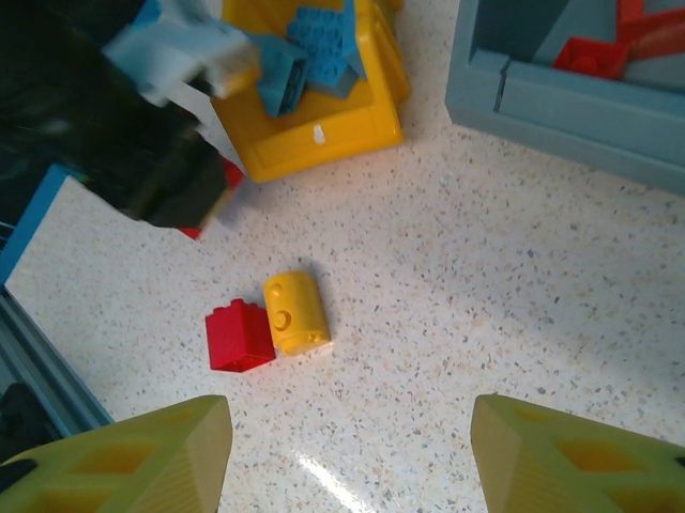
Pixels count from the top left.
In comparison to the small yellow bin @ (329, 128), how is the deep grey plastic bin @ (617, 127) placed relative to the camera: closer or farther?
=> closer
To bring the deep grey plastic bin @ (617, 127) to the yellow rounded brick @ (298, 325), should the robot move it toward the left or the right side of the image?
=> left
To bring the deep grey plastic bin @ (617, 127) over to the yellow rounded brick @ (298, 325), does the robot need to move it down or up in the image?
=> down
In terms of the image's left and right, which way does the small yellow bin @ (329, 128) go to reach the deep grey plastic bin @ (617, 127)?
=> right
gripper goes 60 mm forward, fingertips short of the yellow rounded brick @ (298, 325)?
=> yes
To head to the small yellow bin @ (329, 128), should the yellow rounded brick @ (298, 325) move down or up in the image?
=> up
